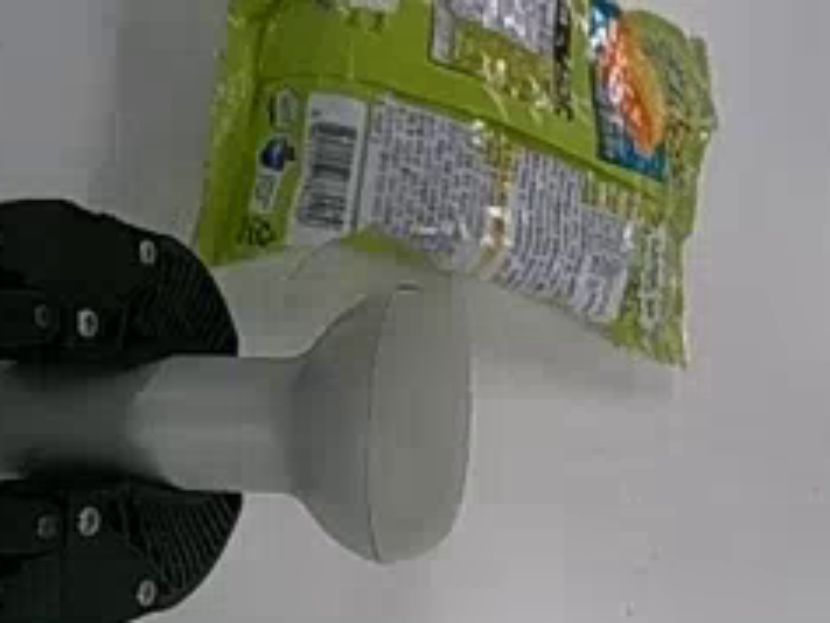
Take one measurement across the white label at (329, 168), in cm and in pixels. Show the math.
Actual size ≈ 4.8 cm
Edges: (318, 242), (341, 100)
Size in the image = √((341 − 318)² + (242 − 100)²) = 144 px
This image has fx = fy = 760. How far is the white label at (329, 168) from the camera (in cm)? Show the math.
Depth = focal length × actual size ÷ size in the image = 760 × 4.8 ÷ 144 = 25.3 cm
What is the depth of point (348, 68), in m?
0.258
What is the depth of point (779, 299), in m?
0.452
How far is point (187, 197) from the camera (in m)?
0.275
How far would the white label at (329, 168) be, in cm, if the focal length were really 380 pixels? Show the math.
Depth = focal length × actual size ÷ size in the image = 380 × 4.8 ÷ 144 = 12.7 cm
